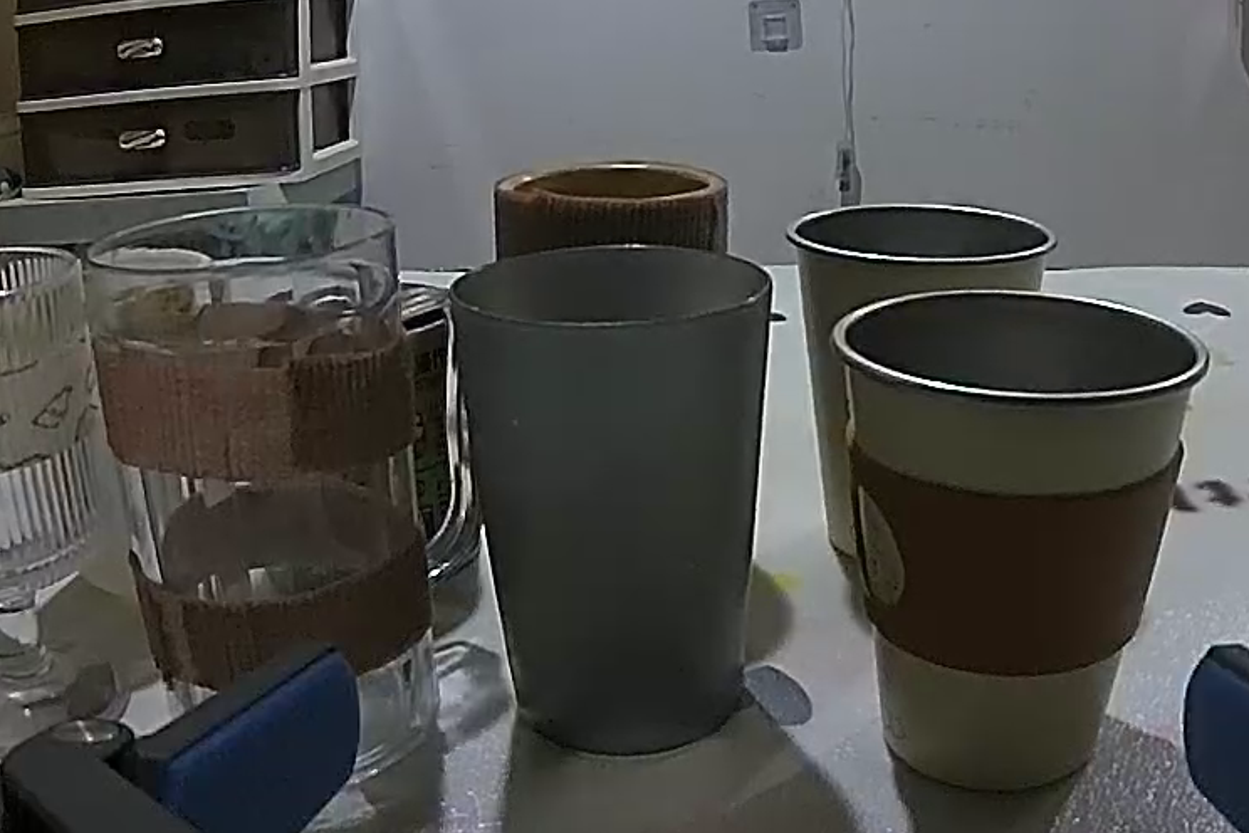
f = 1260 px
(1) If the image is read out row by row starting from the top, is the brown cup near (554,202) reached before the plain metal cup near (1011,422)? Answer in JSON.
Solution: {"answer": "yes"}
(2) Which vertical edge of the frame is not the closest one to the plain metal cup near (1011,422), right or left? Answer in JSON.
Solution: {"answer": "left"}
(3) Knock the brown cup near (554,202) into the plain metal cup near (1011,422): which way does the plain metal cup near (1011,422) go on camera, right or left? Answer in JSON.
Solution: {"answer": "right"}
